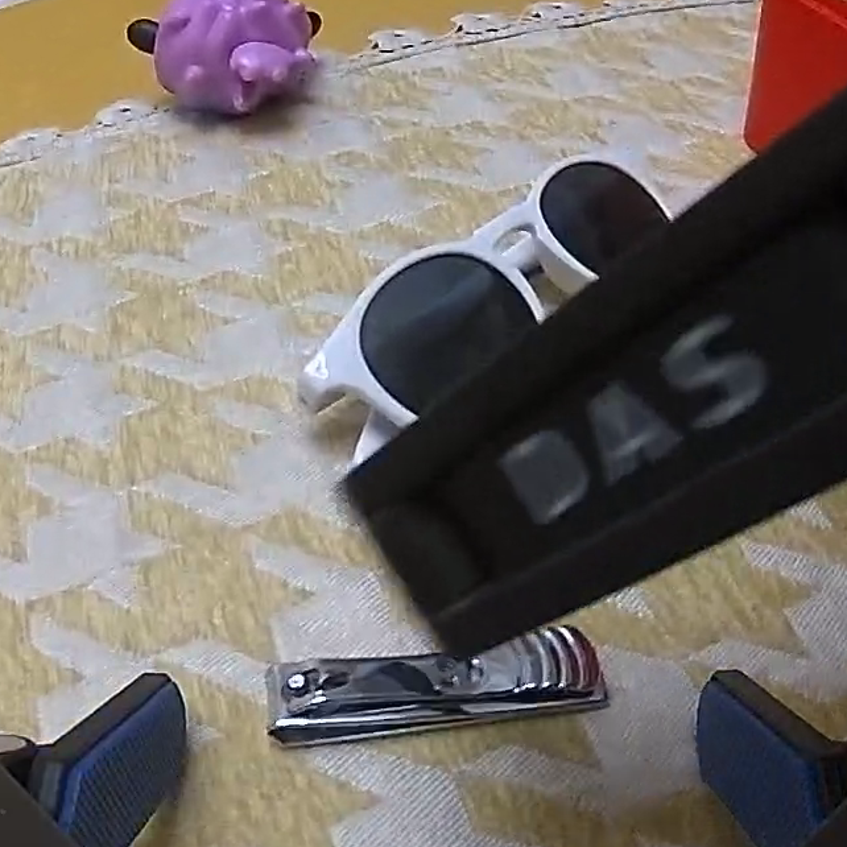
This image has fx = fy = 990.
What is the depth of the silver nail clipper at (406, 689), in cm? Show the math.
True span ≈ 5.7 cm
Edges: (270, 708), (600, 663)
Apparent span = √((600 - 270)² + (708 - 663)²) = 333 px
Depth = focal length × true span / apparent span = 990 × 5.7 / 333 = 16.9 cm
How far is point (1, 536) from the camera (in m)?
0.193
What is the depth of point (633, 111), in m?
0.315
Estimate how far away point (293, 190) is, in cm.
28.1
